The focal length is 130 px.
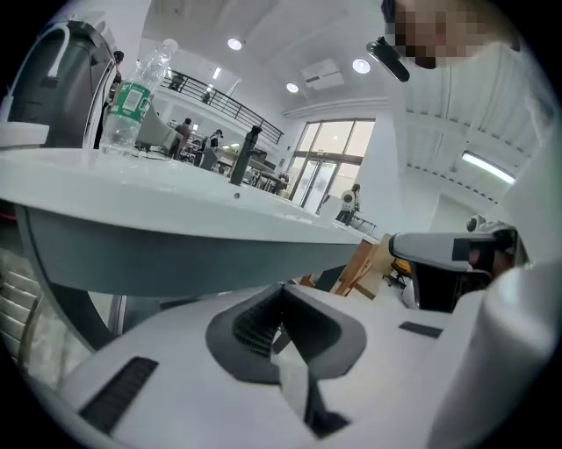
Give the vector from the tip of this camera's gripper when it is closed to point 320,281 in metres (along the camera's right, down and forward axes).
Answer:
(0.156, 0.188, 0.384)

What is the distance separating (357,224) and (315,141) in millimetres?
4008

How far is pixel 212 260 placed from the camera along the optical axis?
0.11 m

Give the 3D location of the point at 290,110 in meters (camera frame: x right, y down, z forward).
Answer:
(0.487, -5.340, 5.200)

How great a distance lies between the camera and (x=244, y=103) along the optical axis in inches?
168.48

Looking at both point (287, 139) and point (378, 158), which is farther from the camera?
point (287, 139)

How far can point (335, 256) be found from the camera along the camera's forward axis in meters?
0.32

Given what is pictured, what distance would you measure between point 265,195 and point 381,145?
180.85 inches

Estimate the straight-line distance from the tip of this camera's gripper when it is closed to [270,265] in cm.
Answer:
6.4

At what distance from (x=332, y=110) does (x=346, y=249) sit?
6.40 metres

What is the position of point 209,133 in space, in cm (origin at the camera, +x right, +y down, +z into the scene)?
(-268.4, -337.1, 415.8)

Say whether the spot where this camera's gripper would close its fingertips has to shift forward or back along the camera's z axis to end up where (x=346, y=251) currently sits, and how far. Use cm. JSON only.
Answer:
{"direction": "forward", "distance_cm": 25.4}

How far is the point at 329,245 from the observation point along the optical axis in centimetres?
26.3

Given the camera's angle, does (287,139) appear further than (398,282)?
Yes

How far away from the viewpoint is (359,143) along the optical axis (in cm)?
381.6

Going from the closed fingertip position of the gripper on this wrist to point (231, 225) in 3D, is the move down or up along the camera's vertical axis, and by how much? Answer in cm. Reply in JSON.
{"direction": "up", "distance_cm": 5.0}

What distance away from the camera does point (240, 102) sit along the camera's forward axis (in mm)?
4140

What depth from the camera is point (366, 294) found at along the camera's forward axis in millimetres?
1555

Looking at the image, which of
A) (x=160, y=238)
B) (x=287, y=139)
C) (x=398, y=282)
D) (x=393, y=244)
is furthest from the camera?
(x=287, y=139)

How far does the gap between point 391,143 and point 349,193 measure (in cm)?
235.8

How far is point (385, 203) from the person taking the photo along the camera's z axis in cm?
298.6

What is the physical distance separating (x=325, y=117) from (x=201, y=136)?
16.766ft

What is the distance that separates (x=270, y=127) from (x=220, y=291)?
23.017ft

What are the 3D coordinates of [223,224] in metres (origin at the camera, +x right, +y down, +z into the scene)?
(-0.047, 0.002, 0.105)

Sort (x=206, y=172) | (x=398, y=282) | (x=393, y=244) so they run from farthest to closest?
(x=398, y=282) → (x=206, y=172) → (x=393, y=244)

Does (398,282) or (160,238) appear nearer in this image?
(160,238)

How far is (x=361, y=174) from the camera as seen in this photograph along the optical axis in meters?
3.49
